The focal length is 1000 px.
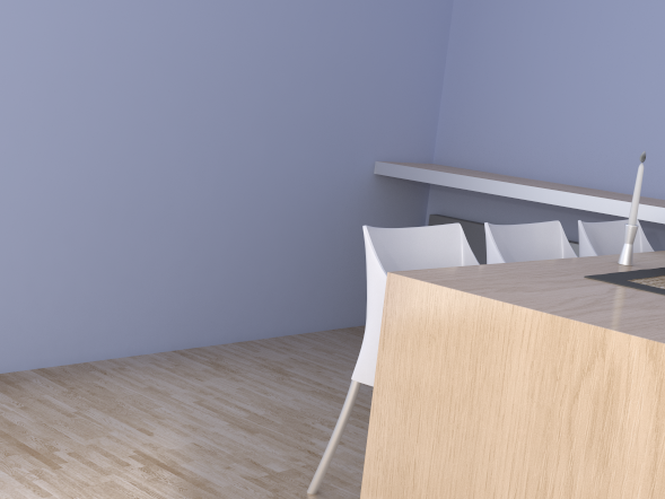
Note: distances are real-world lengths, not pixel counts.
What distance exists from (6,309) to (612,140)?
8.96ft

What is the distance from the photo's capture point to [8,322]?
143 inches

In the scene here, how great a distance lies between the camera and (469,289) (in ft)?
7.68

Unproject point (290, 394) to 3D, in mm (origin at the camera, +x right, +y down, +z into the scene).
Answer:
(-159, 554, 3799)

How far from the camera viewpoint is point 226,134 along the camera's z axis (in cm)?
423

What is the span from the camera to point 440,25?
5.13 m

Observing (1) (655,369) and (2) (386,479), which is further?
(2) (386,479)

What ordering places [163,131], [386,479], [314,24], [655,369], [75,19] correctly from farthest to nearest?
[314,24]
[163,131]
[75,19]
[386,479]
[655,369]

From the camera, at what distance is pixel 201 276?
4274mm

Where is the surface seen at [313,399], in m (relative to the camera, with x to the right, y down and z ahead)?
(-0.07, 0.57, 3.77)

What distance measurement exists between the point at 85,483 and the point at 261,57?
7.11 ft

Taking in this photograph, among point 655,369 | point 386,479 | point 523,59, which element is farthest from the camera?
point 523,59

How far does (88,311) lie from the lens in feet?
12.8

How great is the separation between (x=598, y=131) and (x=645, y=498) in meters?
2.88

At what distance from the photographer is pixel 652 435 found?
2.00 m

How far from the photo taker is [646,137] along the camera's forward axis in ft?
14.7

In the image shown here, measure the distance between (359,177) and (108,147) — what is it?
145cm

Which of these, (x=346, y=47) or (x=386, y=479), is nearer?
(x=386, y=479)

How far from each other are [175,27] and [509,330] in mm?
2259

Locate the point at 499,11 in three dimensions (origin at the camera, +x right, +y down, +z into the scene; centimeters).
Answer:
(82, -117, 498)

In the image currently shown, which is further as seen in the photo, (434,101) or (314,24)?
(434,101)

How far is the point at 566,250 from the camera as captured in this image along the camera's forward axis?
3443 millimetres

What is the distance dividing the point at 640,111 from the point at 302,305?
1.77 m
